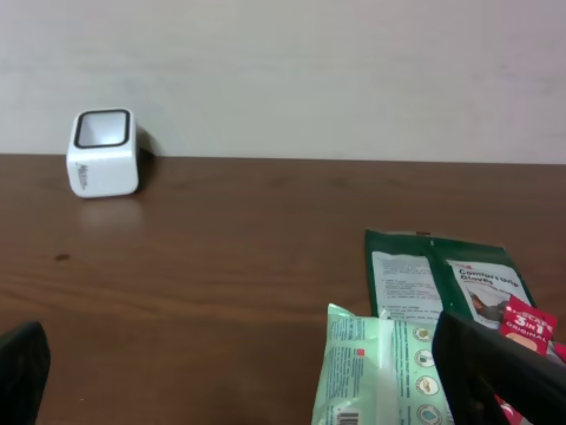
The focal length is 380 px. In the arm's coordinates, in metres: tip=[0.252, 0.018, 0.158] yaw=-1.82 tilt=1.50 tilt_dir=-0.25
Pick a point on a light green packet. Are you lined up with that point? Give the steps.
Light green packet: pixel (384, 372)
Spot straight below the gripper: below the picture
Offset right in the picture ≈ 0.092 m
Offset up in the picture ≈ 0.100 m
Picture right, in the arm's axes = (cos(yaw), sin(yaw)) = (cos(-1.82), sin(-1.82)) = (-0.247, -0.969)
Picture up, in the arm's axes = (-sin(yaw), cos(yaw)) = (0.969, -0.247)
Move = offset right * picture right + offset up * picture up = 0.092 * (-0.247, -0.969) + 0.100 * (0.969, -0.247) = (0.074, -0.114) m
New position = tip + move = (0.252, 0.018) + (0.074, -0.114) = (0.326, -0.096) m
Distance to move = sqrt(0.074^2 + (-0.114)^2) = 0.136 m
Lined up (within 0.02 m)? 0.136 >= 0.02, so no
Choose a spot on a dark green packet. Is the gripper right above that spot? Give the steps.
Dark green packet: pixel (443, 278)
Spot straight below the gripper: below the picture
Offset right in the picture ≈ 0.182 m
Offset up in the picture ≈ 0.205 m
Picture right, in the arm's axes = (cos(yaw), sin(yaw)) = (cos(-1.82), sin(-1.82)) = (-0.247, -0.969)
Picture up, in the arm's axes = (-sin(yaw), cos(yaw)) = (0.969, -0.247)
Move = offset right * picture right + offset up * picture up = 0.182 * (-0.247, -0.969) + 0.205 * (0.969, -0.247) = (0.154, -0.227) m
New position = tip + move = (0.252, 0.018) + (0.154, -0.227) = (0.406, -0.209) m
Distance to move = sqrt(0.154^2 + (-0.227)^2) = 0.274 m
Lined up (within 0.02 m)? 0.274 >= 0.02, so no
